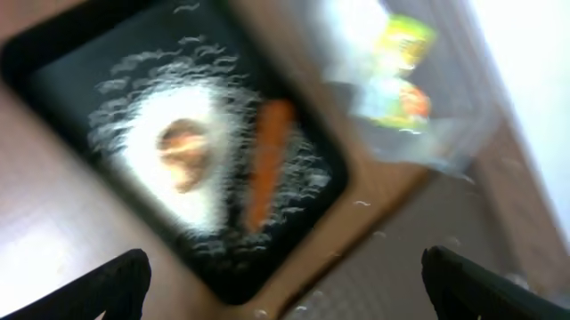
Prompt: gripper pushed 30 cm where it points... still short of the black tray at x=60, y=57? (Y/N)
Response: N

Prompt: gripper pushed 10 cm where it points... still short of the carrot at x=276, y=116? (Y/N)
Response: Y

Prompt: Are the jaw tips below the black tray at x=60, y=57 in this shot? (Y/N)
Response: Y

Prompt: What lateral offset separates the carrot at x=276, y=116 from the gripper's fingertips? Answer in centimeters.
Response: 1.0 cm left

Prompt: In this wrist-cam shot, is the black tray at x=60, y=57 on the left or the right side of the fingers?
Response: left

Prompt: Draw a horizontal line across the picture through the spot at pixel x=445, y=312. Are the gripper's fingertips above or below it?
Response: above

